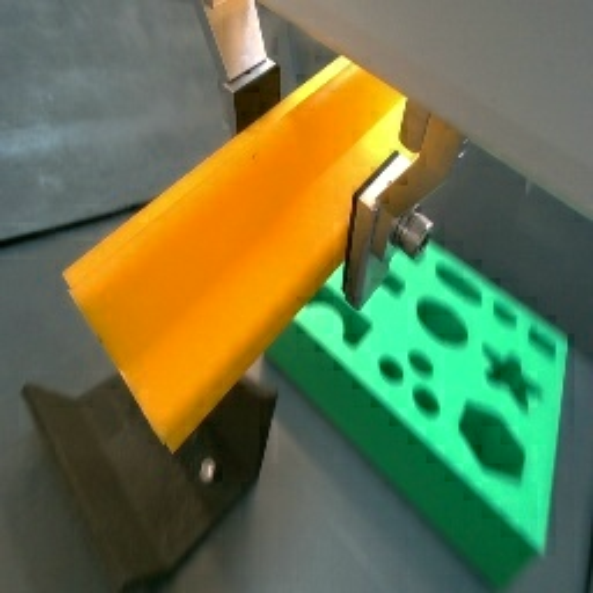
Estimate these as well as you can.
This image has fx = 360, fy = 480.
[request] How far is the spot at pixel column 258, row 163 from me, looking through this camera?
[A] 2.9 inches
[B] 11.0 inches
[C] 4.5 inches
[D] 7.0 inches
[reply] C
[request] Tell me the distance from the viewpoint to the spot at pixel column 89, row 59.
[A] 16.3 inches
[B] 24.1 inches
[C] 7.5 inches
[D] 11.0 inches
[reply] A
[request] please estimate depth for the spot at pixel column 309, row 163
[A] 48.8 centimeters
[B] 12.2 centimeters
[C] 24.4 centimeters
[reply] B
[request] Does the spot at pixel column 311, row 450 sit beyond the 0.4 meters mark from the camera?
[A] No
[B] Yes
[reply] A
